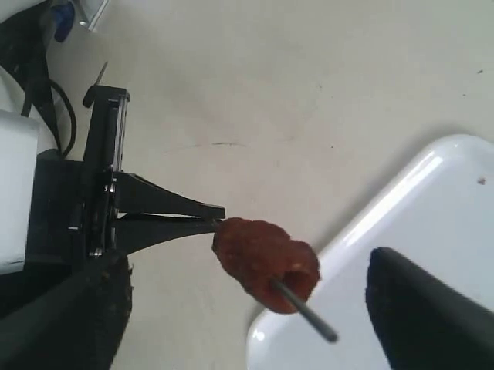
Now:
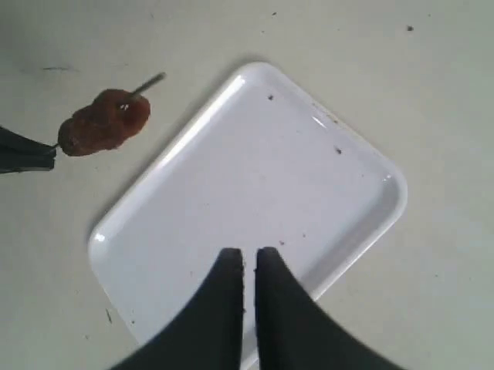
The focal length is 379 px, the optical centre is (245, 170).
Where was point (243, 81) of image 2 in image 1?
[440, 159]
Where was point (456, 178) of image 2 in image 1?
out of view
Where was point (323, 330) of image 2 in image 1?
on the gripper
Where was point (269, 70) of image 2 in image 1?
[479, 145]
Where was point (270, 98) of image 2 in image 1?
[481, 182]
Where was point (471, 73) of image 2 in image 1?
out of view
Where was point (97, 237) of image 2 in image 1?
[256, 333]
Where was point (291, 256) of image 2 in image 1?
out of view
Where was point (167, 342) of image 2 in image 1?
on the gripper
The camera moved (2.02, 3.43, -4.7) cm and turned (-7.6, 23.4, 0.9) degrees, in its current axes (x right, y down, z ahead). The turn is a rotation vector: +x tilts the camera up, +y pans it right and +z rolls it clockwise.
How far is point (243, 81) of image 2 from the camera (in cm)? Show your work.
Match in image 1: (440, 159)
Lens distortion: small
Corrected for the turn = (440, 159) rotated by (7.6, -23.4, -0.9) degrees = (271, 110)
Disparity in y = 110 - 81 = 29 px
Pixels from centre = 110 - 170 = -60 px
Depth = (focal length · move down - pixels from centre · move ahead) / disparity = (379 · 3.43 - (-60) · (-4.7)) / 29 = (1299.97 - 282) / 29 = 1017.97 / 29 = 35.1 cm
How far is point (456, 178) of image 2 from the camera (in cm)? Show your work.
Match in image 1: out of view, so can't triangulate
Depth by eye ≈ 27.8 cm
